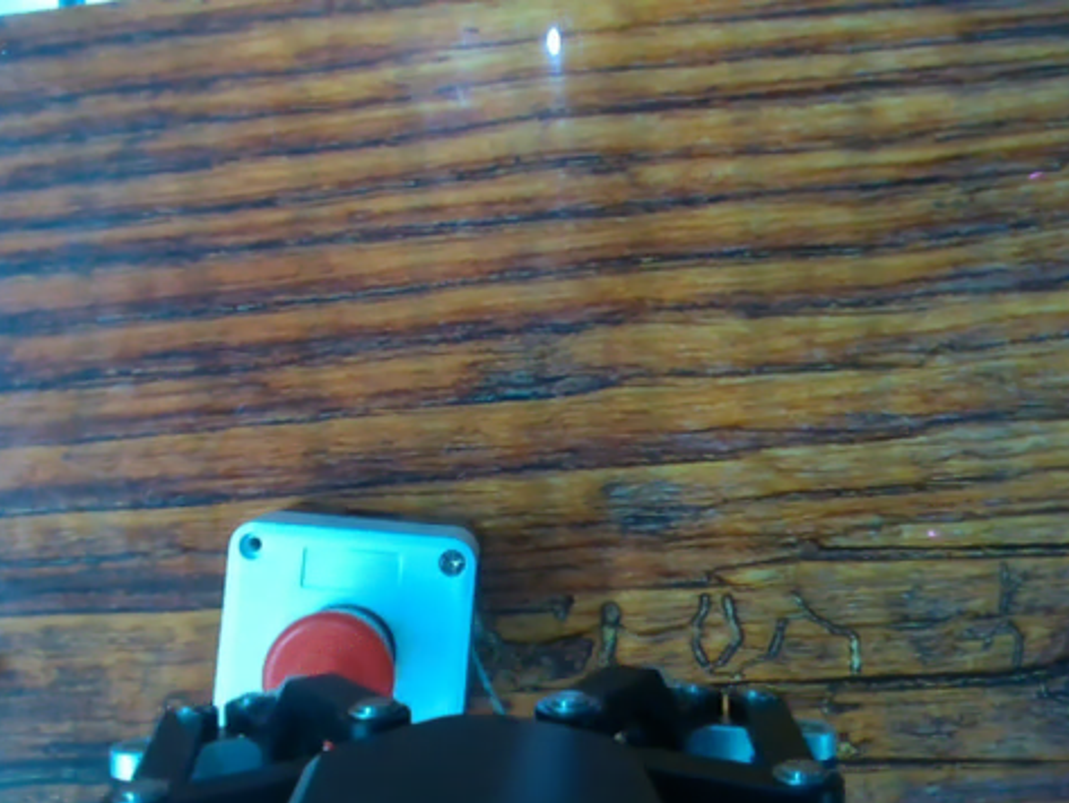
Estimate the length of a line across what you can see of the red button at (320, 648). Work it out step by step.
Actual size: about 3.1 cm
Endpoints: (271, 646), (393, 653)
Apparent size = sqrt((393 - 271)^2 + (653 - 646)^2) = 122 px
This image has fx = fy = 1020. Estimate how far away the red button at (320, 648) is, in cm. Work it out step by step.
Distance = focal length * actual size / apparent size = 1020 * 3.1 / 122 = 25.9 cm
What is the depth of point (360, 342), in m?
0.361
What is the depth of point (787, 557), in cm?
35.7
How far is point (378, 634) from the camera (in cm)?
26.7
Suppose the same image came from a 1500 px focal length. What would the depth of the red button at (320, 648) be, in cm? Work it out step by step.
Distance = focal length * actual size / apparent size = 1500 * 3.1 / 122 = 38.1 cm
